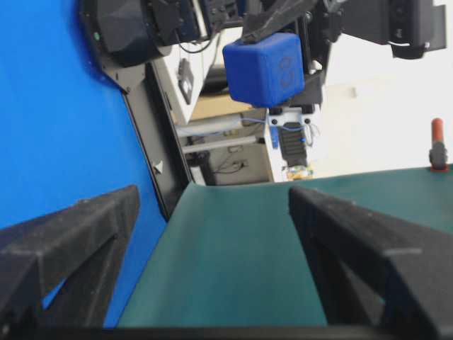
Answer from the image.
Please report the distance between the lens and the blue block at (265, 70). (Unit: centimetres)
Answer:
29.4 cm
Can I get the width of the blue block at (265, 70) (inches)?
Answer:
2.0 in
